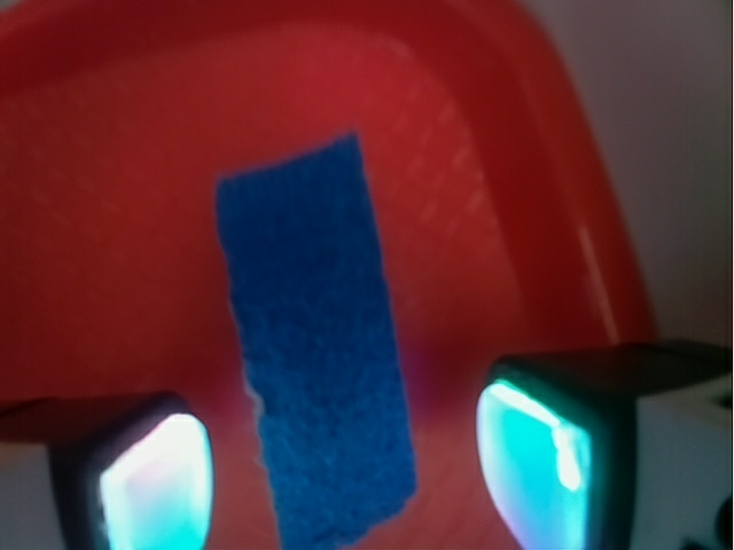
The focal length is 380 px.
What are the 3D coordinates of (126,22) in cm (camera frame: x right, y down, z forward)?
(-5.1, -6.0, 8.1)

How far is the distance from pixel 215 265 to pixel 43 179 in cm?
4.5

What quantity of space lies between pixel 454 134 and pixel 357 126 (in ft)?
0.08

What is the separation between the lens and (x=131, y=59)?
8.4cm

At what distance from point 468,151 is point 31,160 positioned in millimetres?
101

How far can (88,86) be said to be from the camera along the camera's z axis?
0.08 metres

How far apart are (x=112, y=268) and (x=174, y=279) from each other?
0.01m

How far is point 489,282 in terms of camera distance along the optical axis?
85mm

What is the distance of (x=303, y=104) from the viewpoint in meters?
0.09

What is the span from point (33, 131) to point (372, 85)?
0.262 feet

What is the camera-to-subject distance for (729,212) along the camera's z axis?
88 millimetres

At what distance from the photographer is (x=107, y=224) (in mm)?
81

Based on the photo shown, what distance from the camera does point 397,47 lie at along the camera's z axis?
0.09 meters

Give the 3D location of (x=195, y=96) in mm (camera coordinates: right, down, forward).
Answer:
(-35, -42, 85)

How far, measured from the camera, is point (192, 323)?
80 mm

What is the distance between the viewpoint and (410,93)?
3.49 inches

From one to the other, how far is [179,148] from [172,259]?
25mm

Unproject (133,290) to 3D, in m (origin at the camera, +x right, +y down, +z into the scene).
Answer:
(-0.046, 0.002, 0.080)
